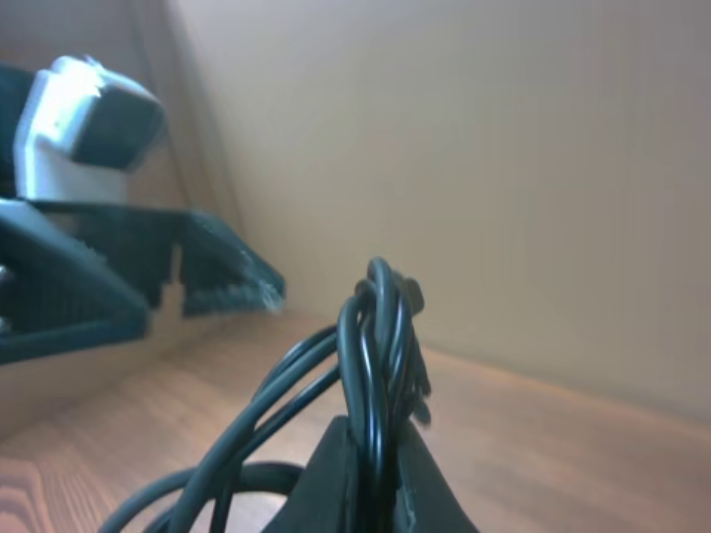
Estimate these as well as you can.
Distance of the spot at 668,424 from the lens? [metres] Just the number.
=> 0.588
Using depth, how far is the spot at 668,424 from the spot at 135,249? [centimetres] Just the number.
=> 64.2
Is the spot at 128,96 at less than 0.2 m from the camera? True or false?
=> False.
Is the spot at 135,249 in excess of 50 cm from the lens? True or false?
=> False.
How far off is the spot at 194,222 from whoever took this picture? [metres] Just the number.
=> 0.291
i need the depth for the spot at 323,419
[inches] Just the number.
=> 29.0
